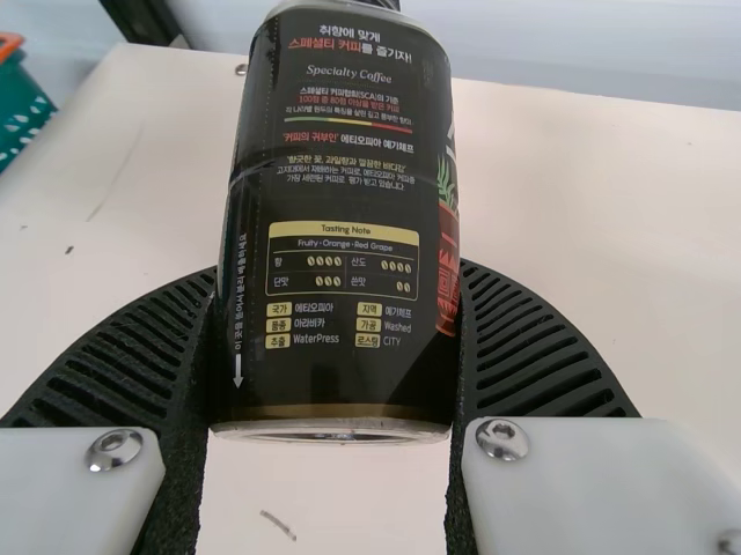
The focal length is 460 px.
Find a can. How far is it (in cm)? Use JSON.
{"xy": [336, 312], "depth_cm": 8.8}
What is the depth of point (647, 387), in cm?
22.3
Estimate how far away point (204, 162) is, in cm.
35.6
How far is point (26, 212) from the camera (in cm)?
37.1
